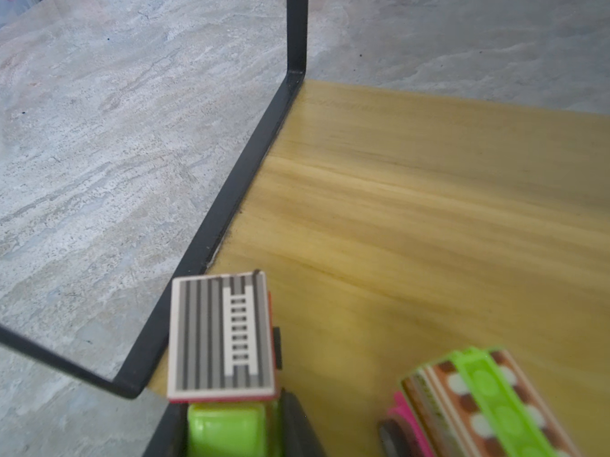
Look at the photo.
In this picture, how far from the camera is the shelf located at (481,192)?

163 millimeters.

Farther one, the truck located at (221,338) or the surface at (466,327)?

The surface at (466,327).

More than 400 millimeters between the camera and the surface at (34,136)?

Nope.

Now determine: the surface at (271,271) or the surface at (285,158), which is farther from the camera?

The surface at (285,158).

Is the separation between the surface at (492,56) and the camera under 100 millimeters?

Nope.

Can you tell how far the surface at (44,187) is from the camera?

168 millimeters.

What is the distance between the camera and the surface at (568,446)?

78 millimeters.

